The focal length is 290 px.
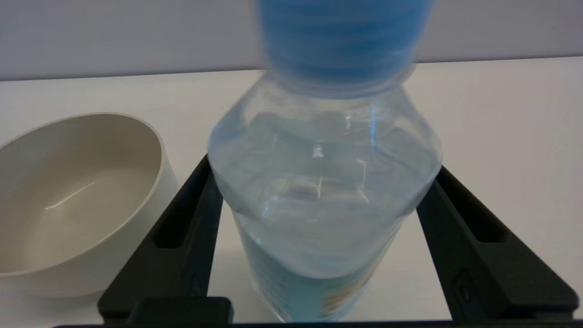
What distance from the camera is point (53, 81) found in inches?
13.40

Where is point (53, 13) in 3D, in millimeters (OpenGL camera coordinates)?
(-246, 157, -296)

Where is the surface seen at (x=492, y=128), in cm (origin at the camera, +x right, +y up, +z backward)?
(19.5, 4.0, -29.0)

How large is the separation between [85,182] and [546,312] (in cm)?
27.7

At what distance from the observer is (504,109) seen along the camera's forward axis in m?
0.310

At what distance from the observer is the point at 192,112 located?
30.4cm

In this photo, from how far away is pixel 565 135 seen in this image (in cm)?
28.4

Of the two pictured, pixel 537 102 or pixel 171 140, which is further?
pixel 537 102

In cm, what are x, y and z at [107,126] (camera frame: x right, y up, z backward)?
(-13.7, 3.0, -21.2)

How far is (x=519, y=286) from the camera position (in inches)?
2.51

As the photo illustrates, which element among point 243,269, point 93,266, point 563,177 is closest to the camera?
point 93,266

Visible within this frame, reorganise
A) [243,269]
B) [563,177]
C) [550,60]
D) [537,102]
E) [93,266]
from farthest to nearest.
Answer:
1. [550,60]
2. [537,102]
3. [563,177]
4. [243,269]
5. [93,266]

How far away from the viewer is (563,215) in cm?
22.4

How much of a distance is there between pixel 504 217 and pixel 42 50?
19.04 inches

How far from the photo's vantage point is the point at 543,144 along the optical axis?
0.275 metres

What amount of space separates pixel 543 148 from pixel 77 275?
37.2 centimetres

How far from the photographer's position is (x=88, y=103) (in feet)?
1.029

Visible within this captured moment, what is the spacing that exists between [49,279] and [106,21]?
0.275 metres

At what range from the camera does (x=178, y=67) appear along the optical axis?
351 millimetres

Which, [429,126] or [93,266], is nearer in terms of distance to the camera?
[93,266]

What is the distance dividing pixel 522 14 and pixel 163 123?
409 mm

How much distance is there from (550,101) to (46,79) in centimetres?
58.2
